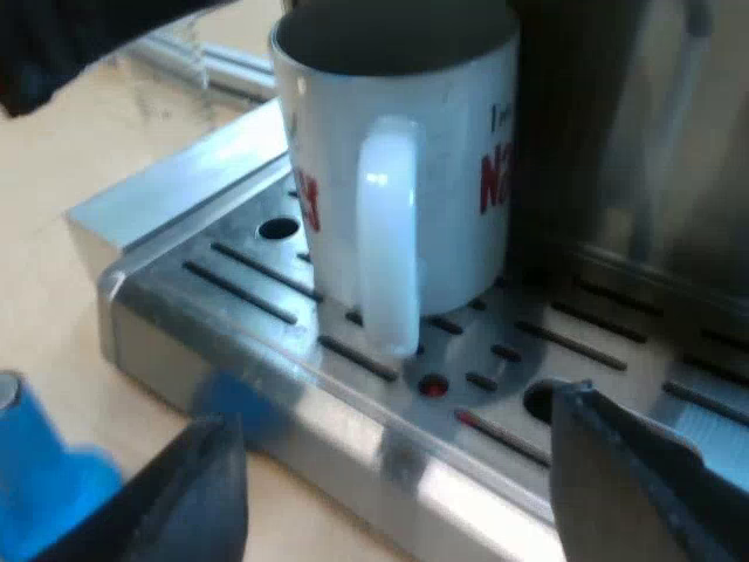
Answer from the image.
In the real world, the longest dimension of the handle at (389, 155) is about 2.8in.
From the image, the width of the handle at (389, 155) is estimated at 0.6in.
